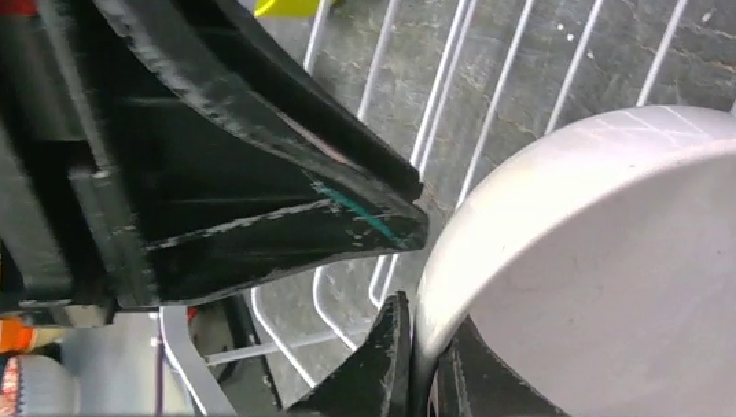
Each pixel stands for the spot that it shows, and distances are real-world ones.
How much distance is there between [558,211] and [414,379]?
0.036 metres

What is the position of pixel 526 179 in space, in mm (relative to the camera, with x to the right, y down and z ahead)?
(30, -6, 110)

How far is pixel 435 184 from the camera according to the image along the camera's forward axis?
29.4cm

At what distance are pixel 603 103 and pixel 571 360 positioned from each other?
4.57 inches

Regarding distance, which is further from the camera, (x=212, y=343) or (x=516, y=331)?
(x=212, y=343)

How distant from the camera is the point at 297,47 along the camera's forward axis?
421 millimetres

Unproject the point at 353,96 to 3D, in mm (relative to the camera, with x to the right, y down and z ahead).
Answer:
(-7, -66, 361)

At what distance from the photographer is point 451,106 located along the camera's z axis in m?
0.291

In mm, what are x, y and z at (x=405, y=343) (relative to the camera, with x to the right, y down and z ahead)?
(7, 25, 108)

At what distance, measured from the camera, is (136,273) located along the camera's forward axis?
6.04 inches

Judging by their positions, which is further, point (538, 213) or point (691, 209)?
point (691, 209)

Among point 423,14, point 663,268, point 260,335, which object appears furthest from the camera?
point 260,335

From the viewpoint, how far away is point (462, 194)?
0.917 ft

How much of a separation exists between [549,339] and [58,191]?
0.398 feet

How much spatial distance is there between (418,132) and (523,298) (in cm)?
17.4

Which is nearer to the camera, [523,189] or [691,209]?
[523,189]

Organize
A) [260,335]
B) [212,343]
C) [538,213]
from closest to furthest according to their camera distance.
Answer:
[538,213] < [260,335] < [212,343]

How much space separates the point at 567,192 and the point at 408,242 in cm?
8.4

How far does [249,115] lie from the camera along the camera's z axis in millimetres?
138

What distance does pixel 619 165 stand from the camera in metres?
0.095

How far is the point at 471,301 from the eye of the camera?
99 millimetres

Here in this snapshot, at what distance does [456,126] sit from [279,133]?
0.159 m

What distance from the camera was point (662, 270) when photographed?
14.2 cm
